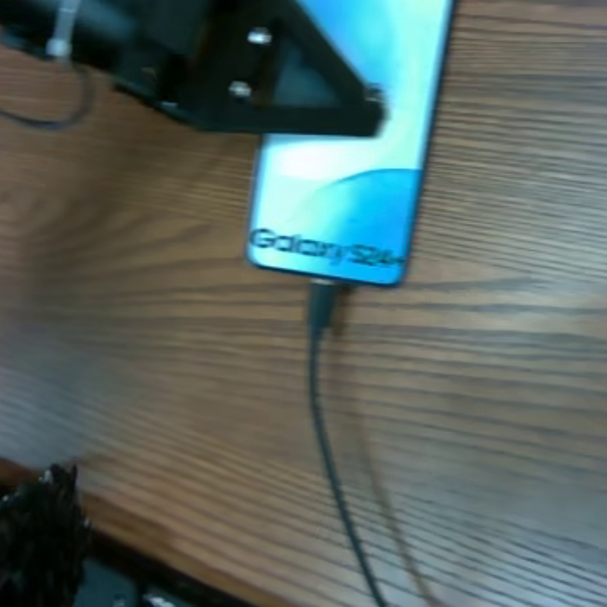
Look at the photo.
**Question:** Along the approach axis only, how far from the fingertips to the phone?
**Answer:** Around 0.187 metres

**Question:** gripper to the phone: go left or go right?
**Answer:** Left

